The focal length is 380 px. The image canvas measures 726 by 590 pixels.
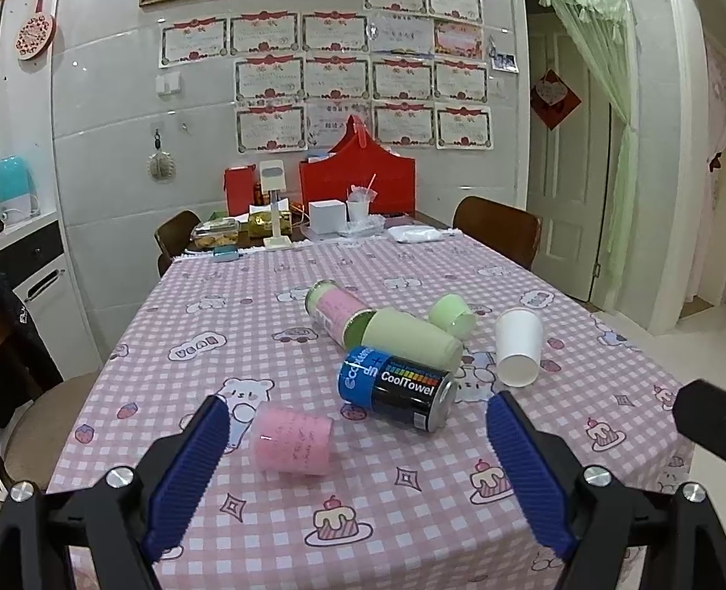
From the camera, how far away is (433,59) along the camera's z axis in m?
1.370

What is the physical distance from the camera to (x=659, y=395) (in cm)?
37.9

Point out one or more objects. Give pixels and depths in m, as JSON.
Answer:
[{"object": "pink-labelled jar", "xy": [336, 306], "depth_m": 0.521}, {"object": "white paper cup", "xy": [519, 346], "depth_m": 0.423}, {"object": "pink checked tablecloth", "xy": [353, 549], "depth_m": 0.248}, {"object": "small green cup", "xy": [453, 316], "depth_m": 0.519}, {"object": "large light-green cup", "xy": [412, 338], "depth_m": 0.425}, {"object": "pink cup", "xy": [293, 439], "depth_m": 0.301}]

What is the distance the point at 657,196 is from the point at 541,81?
1.076 m

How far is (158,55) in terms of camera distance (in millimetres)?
1105

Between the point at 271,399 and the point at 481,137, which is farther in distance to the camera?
the point at 481,137

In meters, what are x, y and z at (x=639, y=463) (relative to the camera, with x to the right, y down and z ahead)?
(0.291, 0.175, 0.290)

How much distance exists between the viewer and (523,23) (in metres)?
1.360

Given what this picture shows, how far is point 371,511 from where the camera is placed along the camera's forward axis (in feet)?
0.935

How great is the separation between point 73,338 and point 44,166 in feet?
2.458

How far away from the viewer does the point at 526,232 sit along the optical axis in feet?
3.318

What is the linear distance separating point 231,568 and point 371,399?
0.213m

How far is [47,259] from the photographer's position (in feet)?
3.661

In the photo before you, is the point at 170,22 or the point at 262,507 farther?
the point at 170,22

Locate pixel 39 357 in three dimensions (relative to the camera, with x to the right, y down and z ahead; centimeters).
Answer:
(-95.7, 18.4, 81.2)

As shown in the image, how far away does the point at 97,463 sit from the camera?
0.987 feet

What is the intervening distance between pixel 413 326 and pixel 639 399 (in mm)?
318

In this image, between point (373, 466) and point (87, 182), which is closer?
point (373, 466)
